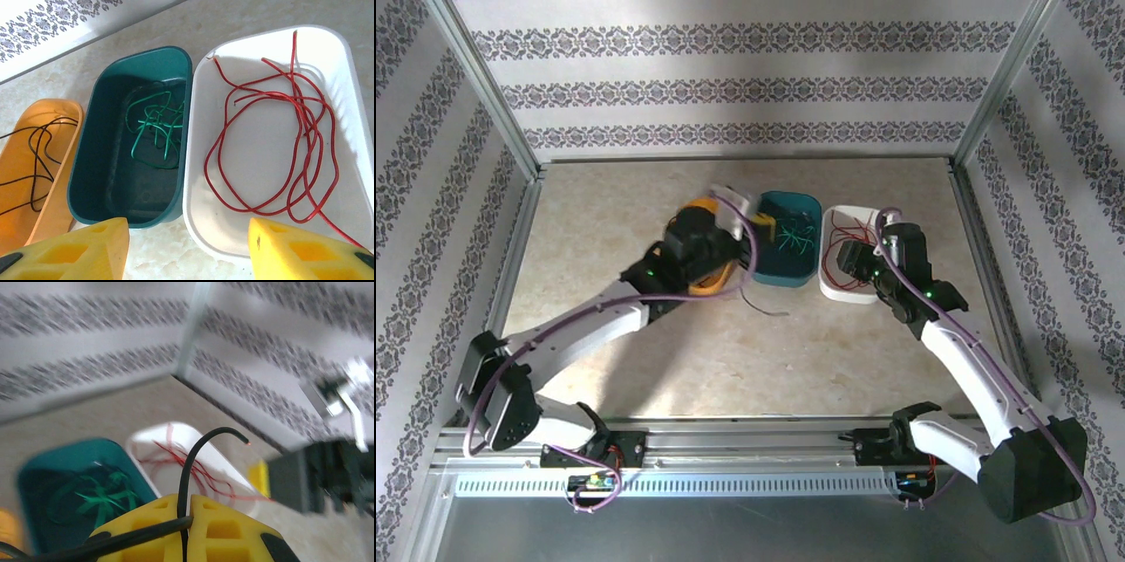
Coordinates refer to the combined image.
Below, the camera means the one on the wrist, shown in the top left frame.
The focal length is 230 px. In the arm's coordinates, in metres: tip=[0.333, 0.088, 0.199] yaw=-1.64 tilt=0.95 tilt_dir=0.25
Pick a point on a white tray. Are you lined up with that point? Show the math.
White tray: pixel (199, 227)
Going straight down, the gripper lands at: (256, 241)
Error right in the image ≈ -0.046 m
Error up in the image ≈ 0.012 m
Image right, in the arm's axes = (cos(yaw), sin(yaw)) = (cos(-1.64), sin(-1.64)) = (-0.069, -0.998)
Image up, in the arm's axes = (-sin(yaw), cos(yaw)) = (0.998, -0.069)
Move = error right · image right + error up · image up = -0.046 · (-0.069, -0.998) + 0.012 · (0.998, -0.069) = (0.015, 0.045) m
New position = tip + move = (0.333, 0.088) + (0.015, 0.045) = (0.348, 0.133) m
Distance to move = √(0.015² + 0.045²) = 0.047 m
Lined up (within 0.02 m)? 0.047 ≥ 0.02, so no
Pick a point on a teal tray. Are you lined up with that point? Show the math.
Teal tray: pixel (94, 192)
Going straight down, the gripper lands at: (256, 241)
Error right in the image ≈ -0.212 m
Error up in the image ≈ 0.065 m
Image right, in the arm's axes = (cos(yaw), sin(yaw)) = (cos(-1.64), sin(-1.64)) = (-0.069, -0.998)
Image up, in the arm's axes = (-sin(yaw), cos(yaw)) = (0.998, -0.069)
Move = error right · image right + error up · image up = -0.212 · (-0.069, -0.998) + 0.065 · (0.998, -0.069) = (0.079, 0.207) m
New position = tip + move = (0.333, 0.088) + (0.079, 0.207) = (0.412, 0.295) m
Distance to move = √(0.079² + 0.207²) = 0.222 m
Lined up (within 0.02 m)? 0.222 ≥ 0.02, so no
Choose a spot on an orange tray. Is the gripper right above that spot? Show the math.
Orange tray: pixel (56, 201)
Going straight down, the gripper lands at: (256, 241)
Error right in the image ≈ -0.253 m
Error up in the image ≈ 0.052 m
Image right, in the arm's axes = (cos(yaw), sin(yaw)) = (cos(-1.64), sin(-1.64)) = (-0.069, -0.998)
Image up, in the arm's axes = (-sin(yaw), cos(yaw)) = (0.998, -0.069)
Move = error right · image right + error up · image up = -0.253 · (-0.069, -0.998) + 0.052 · (0.998, -0.069) = (0.069, 0.249) m
New position = tip + move = (0.333, 0.088) + (0.069, 0.249) = (0.402, 0.337) m
Distance to move = √(0.069² + 0.249²) = 0.258 m
Lined up (within 0.02 m)? 0.258 ≥ 0.02, so no
